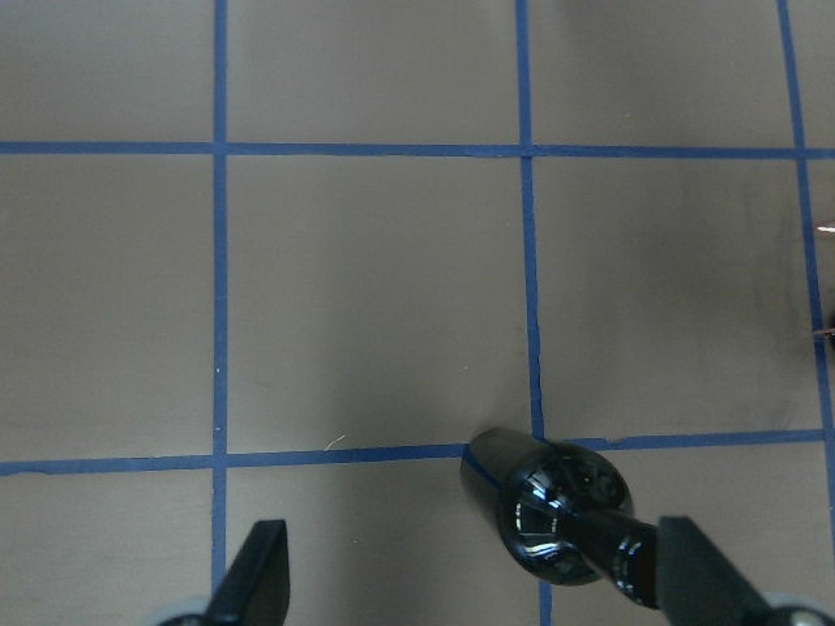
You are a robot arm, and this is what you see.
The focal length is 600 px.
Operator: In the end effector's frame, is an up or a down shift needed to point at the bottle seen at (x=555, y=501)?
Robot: down
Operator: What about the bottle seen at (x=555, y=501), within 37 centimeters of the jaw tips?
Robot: yep
